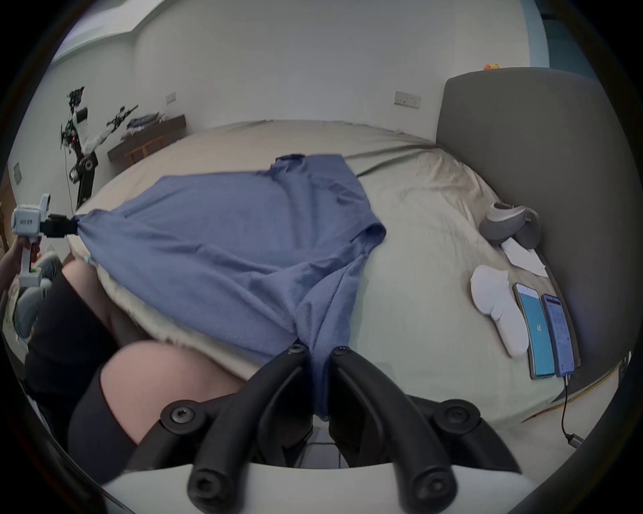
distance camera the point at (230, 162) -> Depth: 19.6 in.
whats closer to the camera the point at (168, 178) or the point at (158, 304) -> The point at (158, 304), I think.
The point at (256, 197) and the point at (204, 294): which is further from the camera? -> Probably the point at (256, 197).
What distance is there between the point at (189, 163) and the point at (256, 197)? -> They're about 19.8 in apart.
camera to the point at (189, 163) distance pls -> Estimated at 21.6 in.
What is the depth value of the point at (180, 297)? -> Somewhere near 6.5 in.
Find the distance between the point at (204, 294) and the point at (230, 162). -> ~19.4 in
